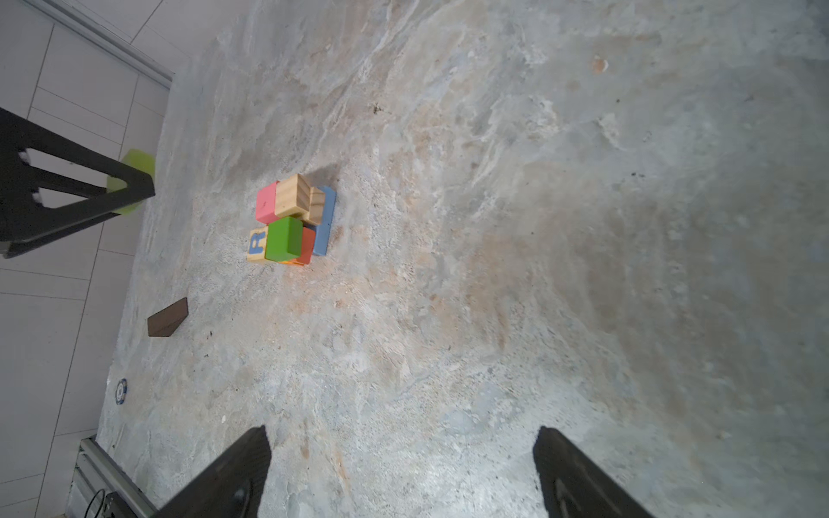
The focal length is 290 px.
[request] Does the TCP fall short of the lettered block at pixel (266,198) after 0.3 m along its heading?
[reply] no
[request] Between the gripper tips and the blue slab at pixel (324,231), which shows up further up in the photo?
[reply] the blue slab at pixel (324,231)
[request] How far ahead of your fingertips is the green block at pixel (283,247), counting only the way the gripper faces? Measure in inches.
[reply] 6.7 in
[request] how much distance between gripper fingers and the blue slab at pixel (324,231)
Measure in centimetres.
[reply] 21.7 cm
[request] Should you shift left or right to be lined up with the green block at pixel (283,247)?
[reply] left
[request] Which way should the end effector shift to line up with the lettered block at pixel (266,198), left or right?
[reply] left
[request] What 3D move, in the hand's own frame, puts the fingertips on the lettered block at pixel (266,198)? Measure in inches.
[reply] left 4.8 in, then up 1.1 in, then forward 8.5 in
